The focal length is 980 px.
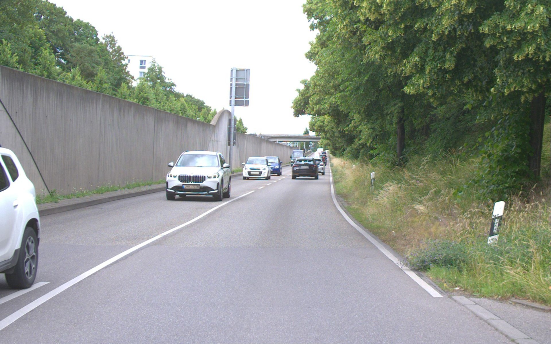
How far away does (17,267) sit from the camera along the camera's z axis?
10.3 metres

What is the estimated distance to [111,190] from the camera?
3185cm

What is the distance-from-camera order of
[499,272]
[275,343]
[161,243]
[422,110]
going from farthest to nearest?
[422,110]
[161,243]
[499,272]
[275,343]

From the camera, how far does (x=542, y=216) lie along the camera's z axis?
50.6ft

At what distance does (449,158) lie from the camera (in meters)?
31.7

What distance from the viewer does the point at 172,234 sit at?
61.1ft

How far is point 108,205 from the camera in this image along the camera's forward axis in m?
27.0

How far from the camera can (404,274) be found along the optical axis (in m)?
12.9

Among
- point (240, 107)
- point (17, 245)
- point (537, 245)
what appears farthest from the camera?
point (240, 107)

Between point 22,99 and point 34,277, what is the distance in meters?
13.6

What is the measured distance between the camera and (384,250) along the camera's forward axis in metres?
15.8

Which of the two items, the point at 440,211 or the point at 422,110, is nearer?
the point at 440,211

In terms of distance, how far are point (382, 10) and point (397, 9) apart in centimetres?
47

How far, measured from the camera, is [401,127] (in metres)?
38.4

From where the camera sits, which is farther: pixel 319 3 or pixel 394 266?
pixel 319 3

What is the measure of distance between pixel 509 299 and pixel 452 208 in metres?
8.78

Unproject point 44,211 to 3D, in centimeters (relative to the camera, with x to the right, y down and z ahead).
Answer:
(-261, 49, 1120)

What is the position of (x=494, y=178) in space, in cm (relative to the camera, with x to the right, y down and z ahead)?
(422, 19, 1884)

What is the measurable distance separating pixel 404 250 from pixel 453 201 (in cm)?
394

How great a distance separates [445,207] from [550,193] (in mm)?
2184

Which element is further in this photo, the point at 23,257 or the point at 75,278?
the point at 75,278

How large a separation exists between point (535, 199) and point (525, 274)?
7545mm

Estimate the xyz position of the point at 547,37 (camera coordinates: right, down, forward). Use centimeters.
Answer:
(392, -186, 1409)
